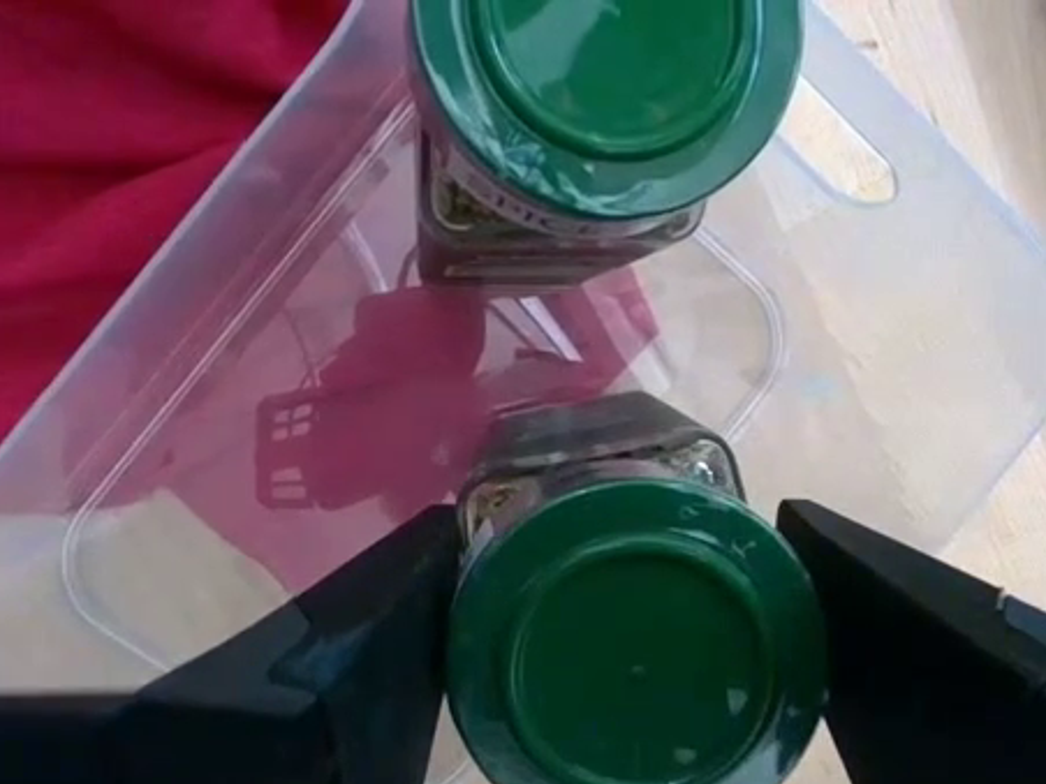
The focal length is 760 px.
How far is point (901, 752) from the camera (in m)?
0.072
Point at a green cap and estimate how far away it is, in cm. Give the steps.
Location: (637, 627)
Endpoints: (450, 654), (824, 654)
Apparent span = 824 − 450 = 374 px
Physical span ≈ 4.2 cm
Depth = focal length × physical span ÷ apparent span = 760 × 4.2 ÷ 374 = 8.5 cm
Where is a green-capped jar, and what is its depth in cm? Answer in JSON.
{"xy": [600, 102], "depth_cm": 8.2}
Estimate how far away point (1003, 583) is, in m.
0.228
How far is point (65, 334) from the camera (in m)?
0.170
